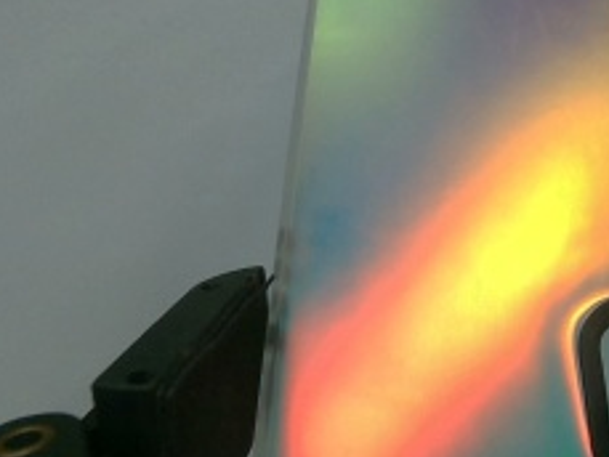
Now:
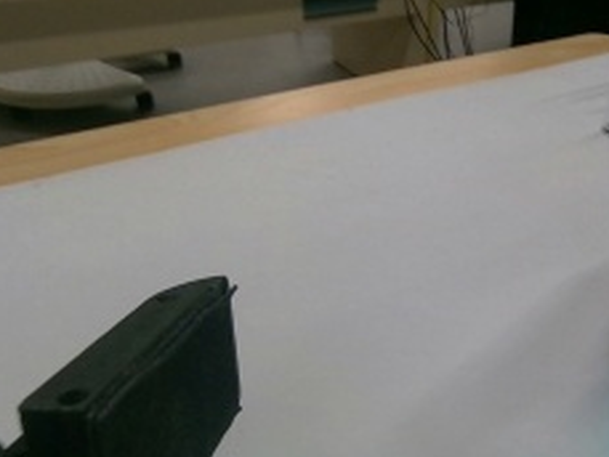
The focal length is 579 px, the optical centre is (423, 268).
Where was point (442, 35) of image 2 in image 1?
out of view
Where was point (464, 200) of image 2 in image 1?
[289, 13]
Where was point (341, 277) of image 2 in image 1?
[148, 151]
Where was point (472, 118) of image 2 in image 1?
out of view
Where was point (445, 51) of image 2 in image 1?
out of view
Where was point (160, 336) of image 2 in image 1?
on the gripper
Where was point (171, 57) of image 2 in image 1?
out of view
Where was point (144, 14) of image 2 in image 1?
out of view
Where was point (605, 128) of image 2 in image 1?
out of view
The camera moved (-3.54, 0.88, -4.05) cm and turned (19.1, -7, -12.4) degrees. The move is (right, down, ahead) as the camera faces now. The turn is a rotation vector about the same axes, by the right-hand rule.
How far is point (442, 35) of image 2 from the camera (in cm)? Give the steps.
Same point in image 1: out of view, so can't triangulate
Estimated depth ≈ 167.3 cm
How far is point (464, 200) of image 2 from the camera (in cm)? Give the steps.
Same point in image 1: (289, 13)
Lens distortion: small
Without the rotation = (289, 13) rotated by (-19.1, 7, 12.4) degrees = (402, 209)
Shift in x = 402 − 464 = -62 px
Pixels from centre = 402 − 423 = -21 px
Depth = (focal length × move right − pixels from centre × move ahead) ÷ shift = (579 × (-3.54) − (-21) × (-4.05)) ÷ (-62) = (-2049.66 − 85.05) ÷ (-62) = -2134.71 ÷ (-62) = 34.4 cm
